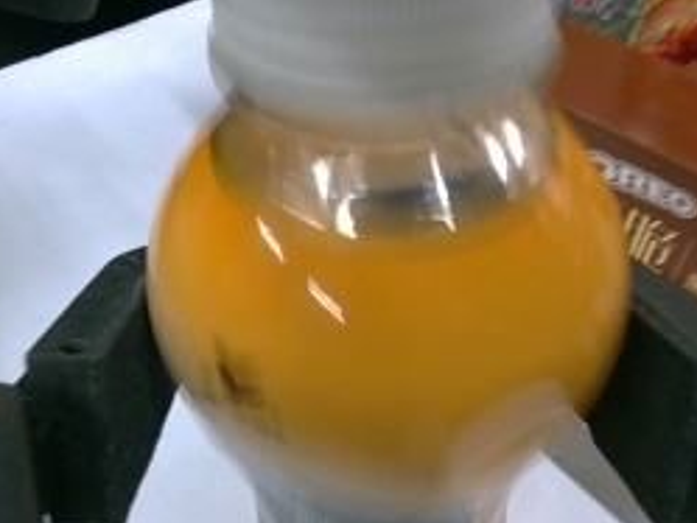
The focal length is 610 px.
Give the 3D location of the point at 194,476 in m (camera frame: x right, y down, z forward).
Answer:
(-0.046, 0.064, 0.180)

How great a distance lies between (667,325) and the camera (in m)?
0.077

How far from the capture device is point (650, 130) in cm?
19.4

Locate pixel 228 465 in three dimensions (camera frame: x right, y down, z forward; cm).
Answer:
(-3.6, 6.1, 18.2)

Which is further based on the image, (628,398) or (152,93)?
(152,93)

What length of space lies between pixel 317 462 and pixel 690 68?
21.2 cm

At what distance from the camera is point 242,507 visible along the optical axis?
0.174 meters

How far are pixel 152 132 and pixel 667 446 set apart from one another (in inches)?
10.85

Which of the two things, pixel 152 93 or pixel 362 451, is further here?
pixel 152 93

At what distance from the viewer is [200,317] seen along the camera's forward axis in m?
0.066

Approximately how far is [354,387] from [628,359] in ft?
0.137

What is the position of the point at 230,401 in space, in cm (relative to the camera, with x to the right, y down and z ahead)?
(-1.3, 1.5, 6.7)

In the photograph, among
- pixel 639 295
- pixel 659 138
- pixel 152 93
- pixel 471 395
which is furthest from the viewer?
pixel 152 93

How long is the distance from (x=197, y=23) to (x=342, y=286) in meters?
0.362

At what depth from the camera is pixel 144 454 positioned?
79 mm

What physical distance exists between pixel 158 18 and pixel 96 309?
0.362m

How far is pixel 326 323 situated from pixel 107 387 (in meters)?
0.027

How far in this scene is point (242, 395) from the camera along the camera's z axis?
0.065m

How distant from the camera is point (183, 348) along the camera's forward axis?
0.069 metres

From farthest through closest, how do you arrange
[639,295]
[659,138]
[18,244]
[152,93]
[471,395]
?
[152,93] → [18,244] → [659,138] → [639,295] → [471,395]

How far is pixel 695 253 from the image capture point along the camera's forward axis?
7.69 inches

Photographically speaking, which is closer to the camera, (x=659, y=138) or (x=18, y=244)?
(x=659, y=138)

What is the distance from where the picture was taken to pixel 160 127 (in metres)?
0.302
